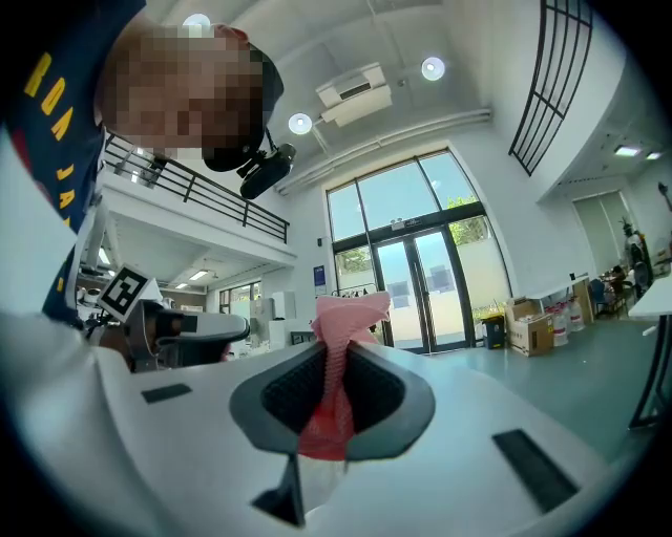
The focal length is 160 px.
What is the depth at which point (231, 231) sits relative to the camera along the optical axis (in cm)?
247.4

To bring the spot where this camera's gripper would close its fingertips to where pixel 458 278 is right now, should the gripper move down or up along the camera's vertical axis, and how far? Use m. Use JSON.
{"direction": "down", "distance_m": 0.253}

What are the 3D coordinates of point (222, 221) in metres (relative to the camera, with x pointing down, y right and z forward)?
(-0.701, -1.961, 2.312)

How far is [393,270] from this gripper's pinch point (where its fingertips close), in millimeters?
3344

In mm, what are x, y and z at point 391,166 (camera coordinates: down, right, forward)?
(-2502, 1417, 3587)

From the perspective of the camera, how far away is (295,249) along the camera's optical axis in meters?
4.04

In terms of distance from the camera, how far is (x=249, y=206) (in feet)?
10.45

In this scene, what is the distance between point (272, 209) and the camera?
385.5cm

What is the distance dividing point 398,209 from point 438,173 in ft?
4.54

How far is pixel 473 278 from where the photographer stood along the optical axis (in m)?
2.43

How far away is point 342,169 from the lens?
3831 millimetres

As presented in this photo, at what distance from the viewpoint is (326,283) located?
3.46m

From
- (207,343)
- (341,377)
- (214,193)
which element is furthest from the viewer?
(214,193)

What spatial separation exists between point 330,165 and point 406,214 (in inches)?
90.52

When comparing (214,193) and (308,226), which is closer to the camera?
(214,193)

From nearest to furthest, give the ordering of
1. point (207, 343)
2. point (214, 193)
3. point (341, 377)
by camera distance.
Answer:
1. point (341, 377)
2. point (207, 343)
3. point (214, 193)

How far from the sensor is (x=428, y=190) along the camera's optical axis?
310.2cm

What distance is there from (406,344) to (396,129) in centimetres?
489.8

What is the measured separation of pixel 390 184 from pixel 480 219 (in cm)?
221.4

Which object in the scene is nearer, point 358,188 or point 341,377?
point 341,377

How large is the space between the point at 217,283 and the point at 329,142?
6.18m

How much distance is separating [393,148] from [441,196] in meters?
1.70

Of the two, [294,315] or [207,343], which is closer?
[207,343]

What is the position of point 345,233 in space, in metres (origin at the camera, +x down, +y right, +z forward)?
(-0.718, 0.234, 3.802)

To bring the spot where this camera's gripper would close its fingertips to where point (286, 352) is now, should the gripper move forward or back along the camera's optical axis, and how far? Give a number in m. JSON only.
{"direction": "back", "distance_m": 0.026}

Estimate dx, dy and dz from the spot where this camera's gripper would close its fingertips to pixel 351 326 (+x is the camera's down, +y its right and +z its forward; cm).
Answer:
(-0.9, 1.7, -0.3)

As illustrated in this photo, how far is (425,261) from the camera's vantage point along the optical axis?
295.2cm
